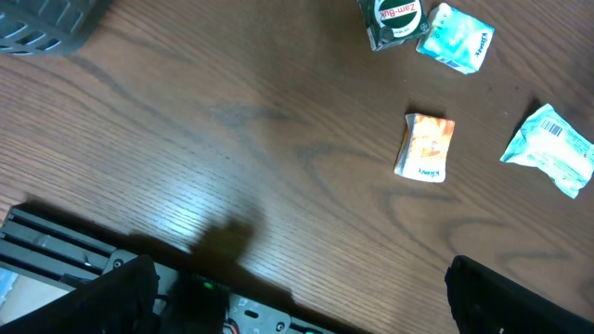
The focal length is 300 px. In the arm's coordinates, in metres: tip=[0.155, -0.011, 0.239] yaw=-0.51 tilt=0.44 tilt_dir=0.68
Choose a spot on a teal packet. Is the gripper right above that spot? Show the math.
Teal packet: at (457, 42)
Where the gripper would land: (260, 185)
Offset right in the image ≈ 0.218 m
Offset up in the image ≈ 0.165 m
Image right, in the arm's axes = (cos(yaw), sin(yaw)) = (cos(-0.51), sin(-0.51)) = (0.873, -0.488)
Image up, in the arm's axes = (-sin(yaw), cos(yaw)) = (0.488, 0.873)
Move = offset right · image right + offset up · image up = 0.218 · (0.873, -0.488) + 0.165 · (0.488, 0.873) = (0.271, 0.038) m
Goal = tip + move = (0.155, -0.011) + (0.271, 0.038) = (0.426, 0.027) m
Length of the move = √(0.271² + 0.038²) = 0.274 m
Lined up (within 0.02 m)? 0.274 ≥ 0.02, so no
